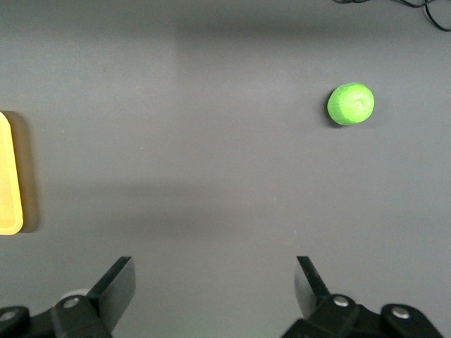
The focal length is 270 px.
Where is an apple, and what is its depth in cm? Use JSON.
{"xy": [351, 103], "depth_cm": 45.8}
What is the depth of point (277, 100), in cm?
52.0
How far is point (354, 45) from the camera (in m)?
0.49
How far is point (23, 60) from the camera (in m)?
0.52
